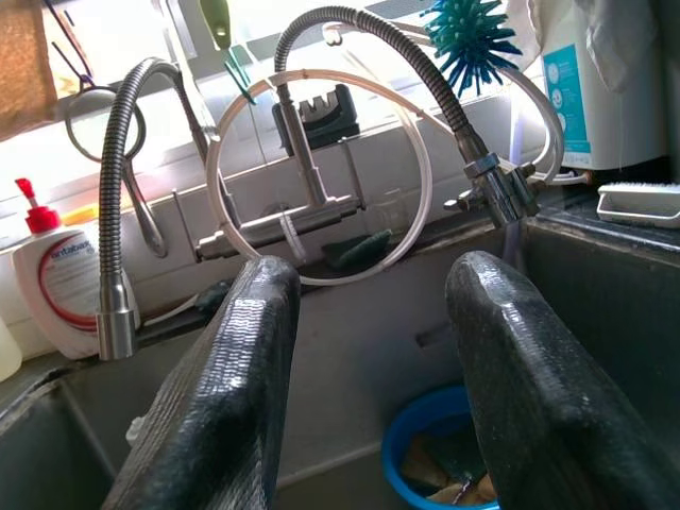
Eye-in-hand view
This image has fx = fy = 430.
[request] Of pixel 253,288 and pixel 426,461, which is a longer way from the camera?
[reply] pixel 426,461
[request] Of pixel 308,71 and pixel 184,367, which is a longer way from the camera?
[reply] pixel 308,71
[request] How far does pixel 460,460 lie from the point of view of this shot (inches)? Number only.
[reply] 16
[request] Quick check: how far is pixel 253,288 from pixel 218,211 (inches)? Number only.
[reply] 15
[request] distance camera pixel 69,133
Answer in inches. Number only.
[reply] 17
